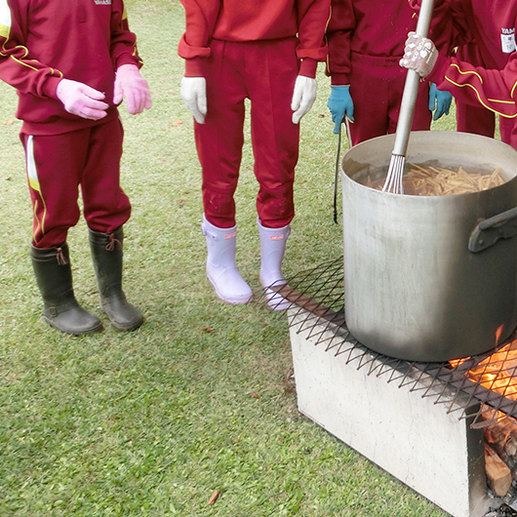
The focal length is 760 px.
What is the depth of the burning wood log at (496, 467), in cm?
241.0
